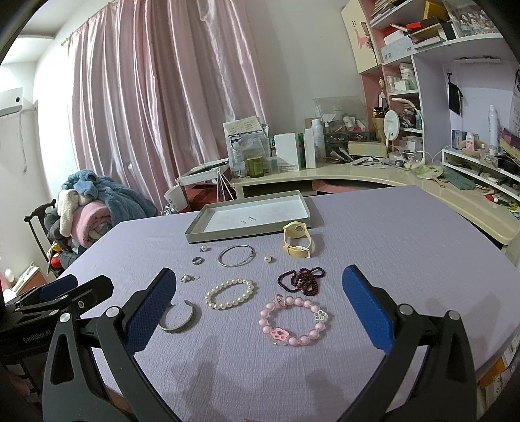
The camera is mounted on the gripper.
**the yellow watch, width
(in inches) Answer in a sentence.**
The span of the yellow watch from edge to edge is 2.2 inches.

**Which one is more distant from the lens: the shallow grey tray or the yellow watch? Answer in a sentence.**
Between the yellow watch and the shallow grey tray, the one that lies farther from the camera is the shallow grey tray.

